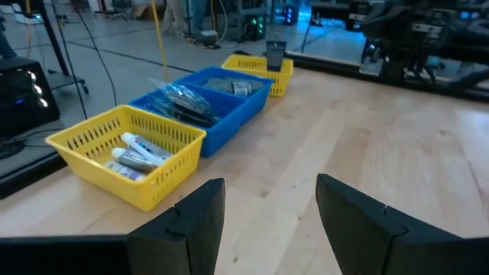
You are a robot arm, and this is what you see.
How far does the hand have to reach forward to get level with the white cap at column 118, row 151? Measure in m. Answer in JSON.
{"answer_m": 0.21}
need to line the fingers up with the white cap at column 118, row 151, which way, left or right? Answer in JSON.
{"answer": "left"}
